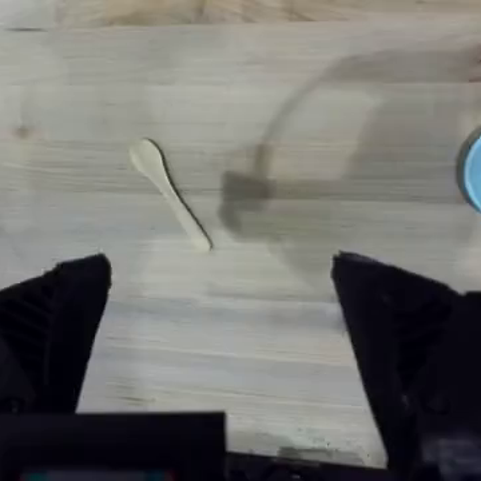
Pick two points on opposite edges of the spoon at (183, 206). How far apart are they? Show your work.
Real size ≈ 10.8 cm
Edge pixels: (135, 143), (211, 244)
Apparent size = √((211 - 135)² + (244 - 143)²) = 126 px
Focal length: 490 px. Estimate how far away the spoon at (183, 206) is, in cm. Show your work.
Depth = focal length × real size / apparent size = 490 × 10.8 / 126 = 42.0 cm
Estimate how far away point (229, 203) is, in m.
0.413
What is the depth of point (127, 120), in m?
0.412
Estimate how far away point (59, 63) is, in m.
0.411
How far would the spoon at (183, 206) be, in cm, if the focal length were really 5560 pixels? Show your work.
Depth = focal length × real size / apparent size = 5560 × 10.8 / 126 = 476.6 cm
